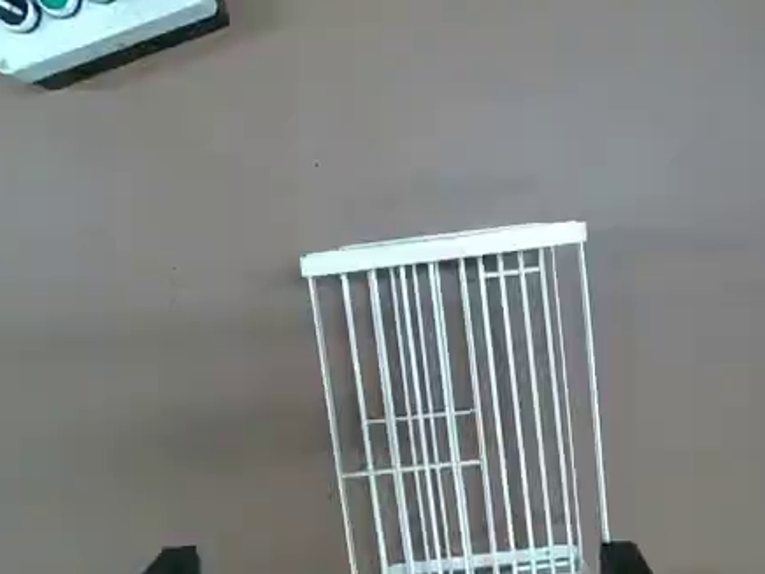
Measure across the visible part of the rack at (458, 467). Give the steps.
Actual span: about 23.9 cm
Opposite edges: (338, 482), (601, 455)
Apparent span = sqrt((601 - 338)^2 + (482 - 455)^2) = 264 px
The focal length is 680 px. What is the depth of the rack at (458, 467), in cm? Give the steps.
Distance = focal length * actual span / apparent span = 680 * 23.9 / 264 = 61.6 cm
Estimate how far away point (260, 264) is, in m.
0.59
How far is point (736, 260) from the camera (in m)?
0.59
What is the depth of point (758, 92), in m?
0.57
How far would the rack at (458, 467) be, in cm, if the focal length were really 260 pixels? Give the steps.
Distance = focal length * actual span / apparent span = 260 * 23.9 / 264 = 23.5 cm
